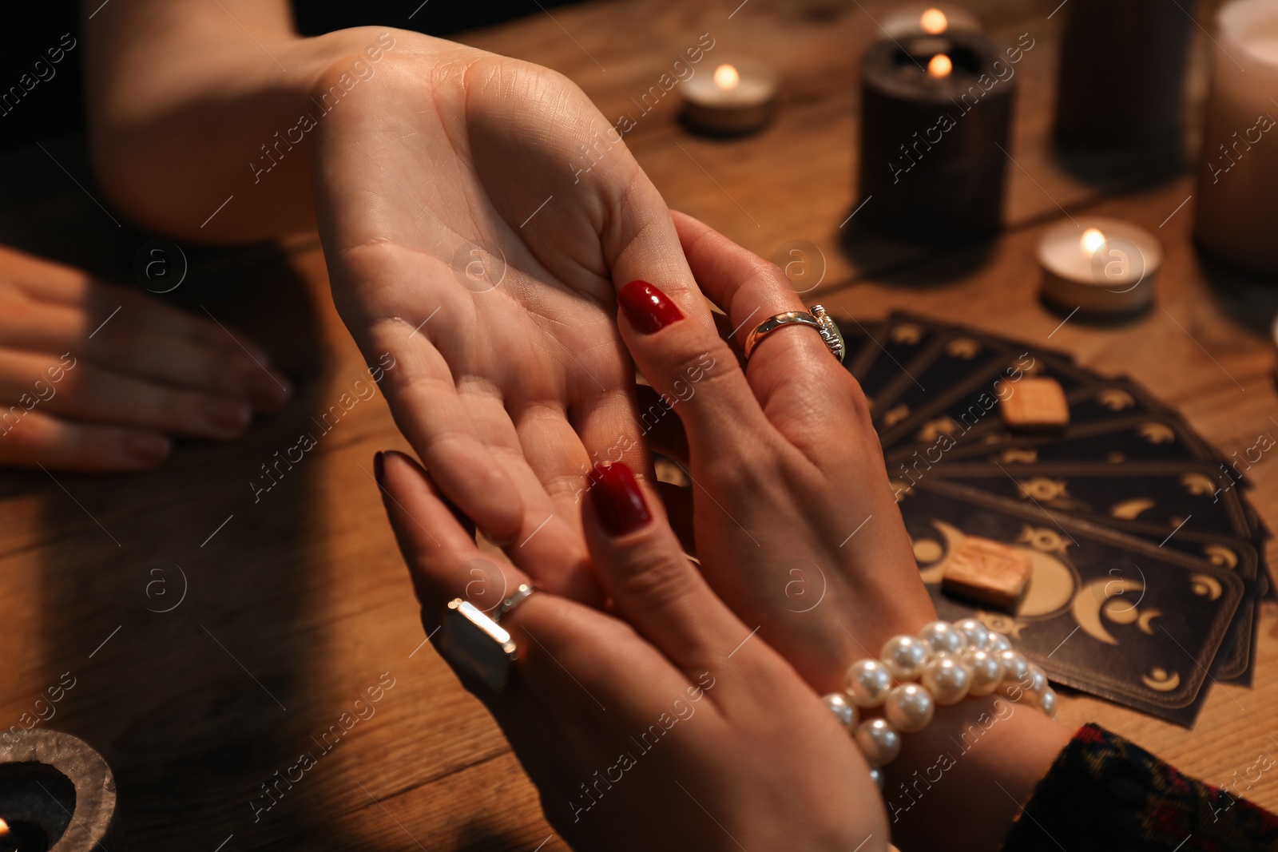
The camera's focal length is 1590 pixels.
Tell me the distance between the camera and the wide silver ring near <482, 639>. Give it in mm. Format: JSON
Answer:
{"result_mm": 378}
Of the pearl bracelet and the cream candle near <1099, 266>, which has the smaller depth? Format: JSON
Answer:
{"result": "pearl bracelet"}
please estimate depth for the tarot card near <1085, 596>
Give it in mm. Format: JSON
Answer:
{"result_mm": 460}
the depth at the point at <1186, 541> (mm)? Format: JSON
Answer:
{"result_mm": 475}
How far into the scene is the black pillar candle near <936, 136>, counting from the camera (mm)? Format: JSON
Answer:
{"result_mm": 559}
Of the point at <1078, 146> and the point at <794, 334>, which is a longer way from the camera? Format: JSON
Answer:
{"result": "point at <1078, 146>"}
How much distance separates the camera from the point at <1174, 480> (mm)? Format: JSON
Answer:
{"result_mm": 493}
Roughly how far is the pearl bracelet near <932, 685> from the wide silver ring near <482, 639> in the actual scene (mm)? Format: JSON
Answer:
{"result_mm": 117}
